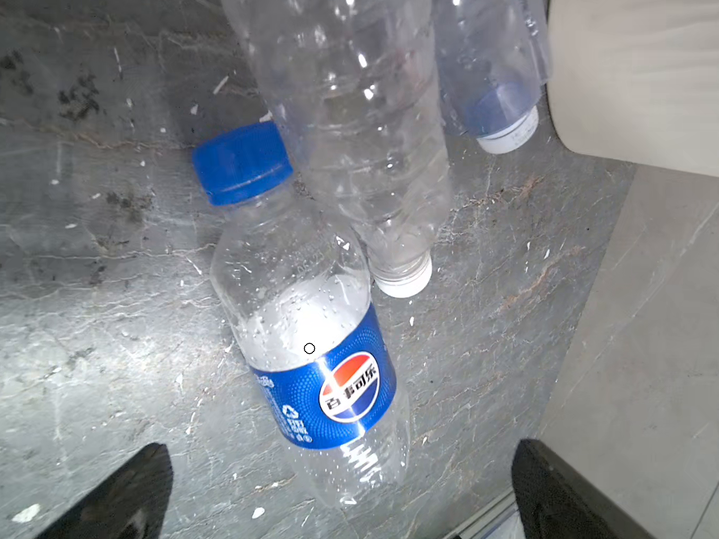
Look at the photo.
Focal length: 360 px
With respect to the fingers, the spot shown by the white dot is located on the left.
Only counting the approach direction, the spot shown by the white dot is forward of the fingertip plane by 0.035 meters.
